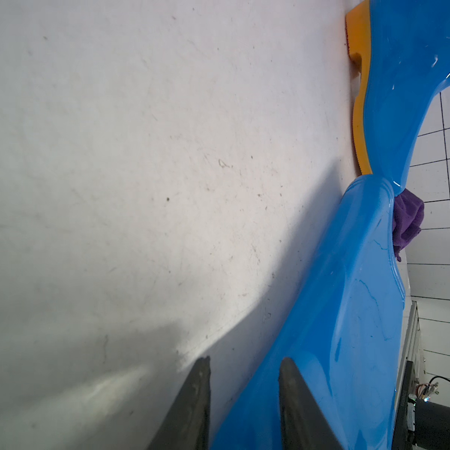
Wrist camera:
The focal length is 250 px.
To push the rubber boot near (424,44) off the farther of the photo's left and right edges, which side of it do I poke, left or right? Return JSON. -> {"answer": "right"}
After a vertical cut through the gripper's center, which piece, right or left, should I keep to hold on to the rubber boot near (424,44)? Return JSON. -> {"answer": "right"}
